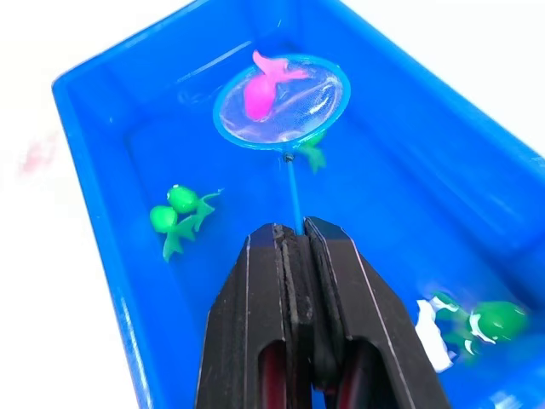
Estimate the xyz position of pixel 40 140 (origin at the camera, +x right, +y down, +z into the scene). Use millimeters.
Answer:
(-238, -64, 336)

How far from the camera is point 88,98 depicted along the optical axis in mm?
252

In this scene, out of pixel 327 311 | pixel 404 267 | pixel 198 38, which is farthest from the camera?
pixel 198 38

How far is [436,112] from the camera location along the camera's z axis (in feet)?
0.556

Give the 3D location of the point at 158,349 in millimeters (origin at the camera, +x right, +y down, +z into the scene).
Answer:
(-51, 66, 147)

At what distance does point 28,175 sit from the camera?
0.318 m

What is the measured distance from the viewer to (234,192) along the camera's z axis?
0.767ft

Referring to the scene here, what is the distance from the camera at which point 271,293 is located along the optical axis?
0.202 ft

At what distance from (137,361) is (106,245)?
0.062 m

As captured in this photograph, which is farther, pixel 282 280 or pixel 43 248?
pixel 43 248

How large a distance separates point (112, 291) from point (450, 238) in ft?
0.594

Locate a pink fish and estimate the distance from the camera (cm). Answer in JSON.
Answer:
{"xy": [260, 91], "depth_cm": 18.3}

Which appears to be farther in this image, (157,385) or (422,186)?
(422,186)

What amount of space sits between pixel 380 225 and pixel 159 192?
16.0cm

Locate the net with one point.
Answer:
(283, 100)

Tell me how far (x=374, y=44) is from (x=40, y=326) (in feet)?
0.968

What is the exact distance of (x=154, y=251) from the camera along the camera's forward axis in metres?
0.206

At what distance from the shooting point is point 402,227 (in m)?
0.200

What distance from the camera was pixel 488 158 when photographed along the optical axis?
0.502 ft
